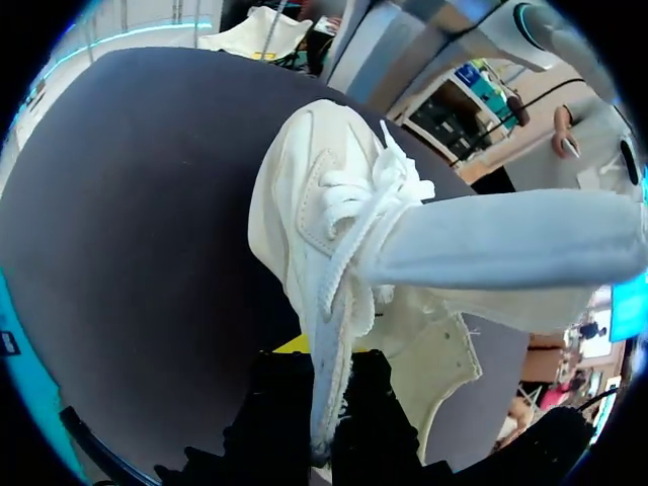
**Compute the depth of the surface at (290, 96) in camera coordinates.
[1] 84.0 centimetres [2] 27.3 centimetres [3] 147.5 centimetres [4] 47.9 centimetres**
2

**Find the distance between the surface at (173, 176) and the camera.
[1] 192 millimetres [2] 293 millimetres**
1

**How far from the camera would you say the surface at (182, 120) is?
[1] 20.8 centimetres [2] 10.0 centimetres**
1

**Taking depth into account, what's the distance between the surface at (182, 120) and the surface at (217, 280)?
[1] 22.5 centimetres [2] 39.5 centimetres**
1

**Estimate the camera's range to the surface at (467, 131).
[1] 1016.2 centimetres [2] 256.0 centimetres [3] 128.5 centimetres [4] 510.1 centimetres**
3

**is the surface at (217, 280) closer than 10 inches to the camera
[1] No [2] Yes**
2

